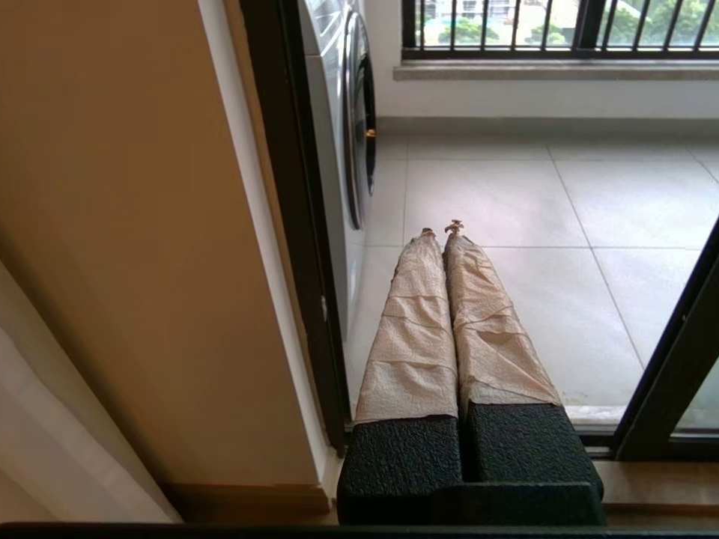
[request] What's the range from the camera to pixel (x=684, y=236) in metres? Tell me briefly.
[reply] Roughly 1.397m.
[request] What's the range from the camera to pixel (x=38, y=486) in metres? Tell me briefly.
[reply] Roughly 0.537m.
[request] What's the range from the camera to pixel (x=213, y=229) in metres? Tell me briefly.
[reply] Roughly 0.481m.
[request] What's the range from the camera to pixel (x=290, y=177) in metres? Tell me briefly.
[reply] Roughly 0.532m.
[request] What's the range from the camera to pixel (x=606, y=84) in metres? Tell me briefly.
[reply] Roughly 1.732m.
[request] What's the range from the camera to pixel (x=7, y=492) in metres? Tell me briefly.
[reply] Roughly 0.519m.
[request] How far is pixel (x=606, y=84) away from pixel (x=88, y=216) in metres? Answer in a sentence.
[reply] It comes to 1.831m.
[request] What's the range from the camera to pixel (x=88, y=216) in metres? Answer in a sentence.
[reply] Its depth is about 0.476m.
